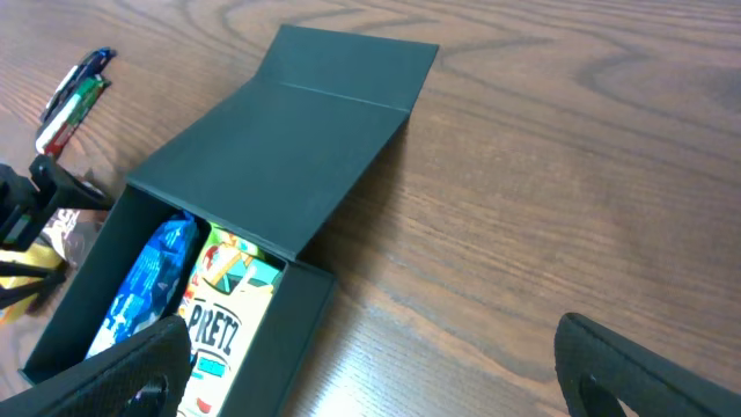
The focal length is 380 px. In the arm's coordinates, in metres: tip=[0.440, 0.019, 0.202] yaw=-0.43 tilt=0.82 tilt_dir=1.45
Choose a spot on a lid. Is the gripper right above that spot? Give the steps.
Lid: pixel (261, 168)
Going straight down, the gripper lands at: (455, 343)
Offset right in the image ≈ -0.149 m
Offset up in the image ≈ 0.141 m
Image right, in the arm's axes = (cos(yaw), sin(yaw)) = (cos(-0.43), sin(-0.43)) = (0.909, -0.417)
Image up, in the arm's axes = (-sin(yaw), cos(yaw)) = (0.417, 0.909)
Move = offset right · image right + offset up · image up = -0.149 · (0.909, -0.417) + 0.141 · (0.417, 0.909) = (-0.077, 0.190) m
Target = tip + move = (0.440, 0.019) + (-0.077, 0.190) = (0.363, 0.209) m
Distance to move = √((-0.077)² + 0.190²) = 0.205 m
Lined up (within 0.02 m)? 0.205 ≥ 0.02, so no
